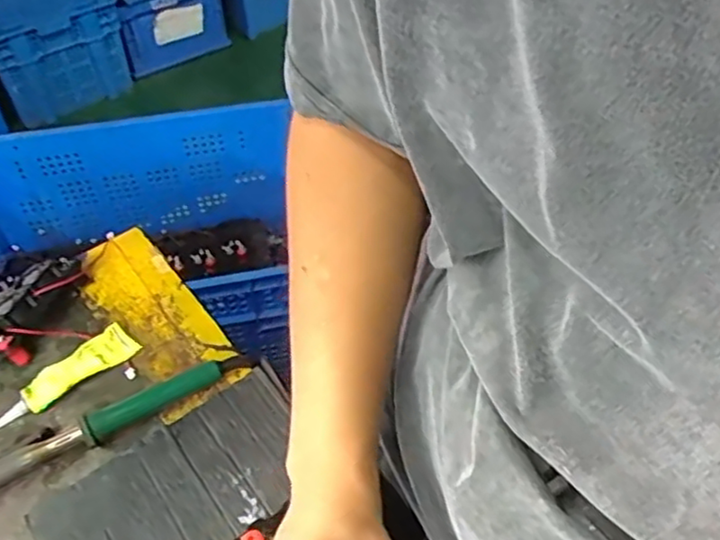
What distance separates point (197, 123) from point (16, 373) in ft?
1.943

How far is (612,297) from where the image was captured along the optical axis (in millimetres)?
242

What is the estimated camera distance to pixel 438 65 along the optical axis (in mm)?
277

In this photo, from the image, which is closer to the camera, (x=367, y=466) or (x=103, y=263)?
(x=367, y=466)

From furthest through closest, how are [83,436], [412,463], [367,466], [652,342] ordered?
[83,436] → [412,463] → [367,466] → [652,342]

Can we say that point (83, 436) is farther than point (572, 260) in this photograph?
Yes

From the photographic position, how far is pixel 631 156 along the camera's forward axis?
0.215 metres

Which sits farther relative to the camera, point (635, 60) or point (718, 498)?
point (718, 498)

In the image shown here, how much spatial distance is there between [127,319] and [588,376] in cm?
51.8

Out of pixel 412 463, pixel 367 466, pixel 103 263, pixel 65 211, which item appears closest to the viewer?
pixel 367 466

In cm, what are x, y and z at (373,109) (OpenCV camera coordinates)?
(0.7, -8.3, 35.1)

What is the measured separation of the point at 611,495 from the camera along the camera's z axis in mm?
266

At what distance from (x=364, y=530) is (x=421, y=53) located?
0.243m

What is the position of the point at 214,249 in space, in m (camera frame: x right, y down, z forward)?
(-0.235, -0.033, 1.099)

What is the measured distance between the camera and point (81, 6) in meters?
1.857

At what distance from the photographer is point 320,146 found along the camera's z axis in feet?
1.229

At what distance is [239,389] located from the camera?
62.5cm

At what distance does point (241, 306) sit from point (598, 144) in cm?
75.7

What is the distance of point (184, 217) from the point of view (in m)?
1.235

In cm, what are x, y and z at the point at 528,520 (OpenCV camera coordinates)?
(7.9, 11.7, 31.4)

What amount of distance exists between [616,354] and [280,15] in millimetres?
2330

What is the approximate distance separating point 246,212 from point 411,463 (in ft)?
2.964

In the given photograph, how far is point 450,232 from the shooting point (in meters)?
0.329
